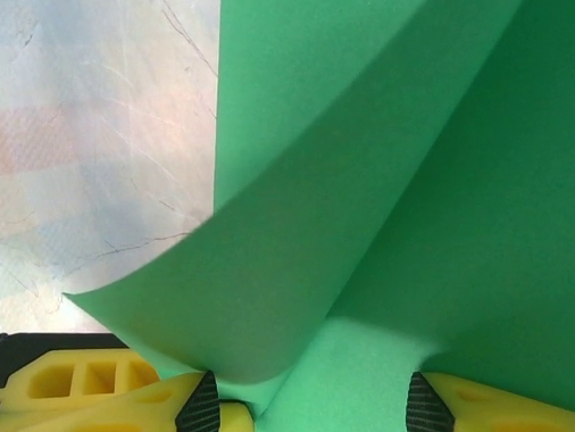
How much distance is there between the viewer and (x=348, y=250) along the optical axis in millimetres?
94

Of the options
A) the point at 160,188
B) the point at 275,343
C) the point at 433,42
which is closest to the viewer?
the point at 433,42

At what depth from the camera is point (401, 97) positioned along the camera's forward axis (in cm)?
7.6

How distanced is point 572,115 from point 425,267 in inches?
1.38

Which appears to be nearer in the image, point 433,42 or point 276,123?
point 433,42

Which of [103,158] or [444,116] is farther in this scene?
[103,158]

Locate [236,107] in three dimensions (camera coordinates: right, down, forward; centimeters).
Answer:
(-1.1, -2.4, 10.2)

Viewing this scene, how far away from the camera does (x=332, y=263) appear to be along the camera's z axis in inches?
3.83

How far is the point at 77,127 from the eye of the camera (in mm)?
157

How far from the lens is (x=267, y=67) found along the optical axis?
93mm

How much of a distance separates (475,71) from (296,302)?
0.063m

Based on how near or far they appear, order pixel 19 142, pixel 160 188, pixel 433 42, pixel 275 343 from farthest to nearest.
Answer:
pixel 19 142, pixel 160 188, pixel 275 343, pixel 433 42

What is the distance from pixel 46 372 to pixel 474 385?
111 millimetres

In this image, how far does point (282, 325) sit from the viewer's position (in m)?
0.109

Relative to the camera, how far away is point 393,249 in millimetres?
86

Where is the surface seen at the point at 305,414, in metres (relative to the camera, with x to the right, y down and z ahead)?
(0.005, 0.053, 0.118)

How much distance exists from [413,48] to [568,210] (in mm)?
35

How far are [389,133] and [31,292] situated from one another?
24.3cm

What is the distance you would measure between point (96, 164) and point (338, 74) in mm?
105

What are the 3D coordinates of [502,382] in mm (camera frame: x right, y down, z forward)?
(39, 30, 78)

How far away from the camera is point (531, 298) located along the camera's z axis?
71 mm

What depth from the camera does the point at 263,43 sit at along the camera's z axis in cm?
9.2

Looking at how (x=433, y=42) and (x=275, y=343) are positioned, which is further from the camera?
(x=275, y=343)
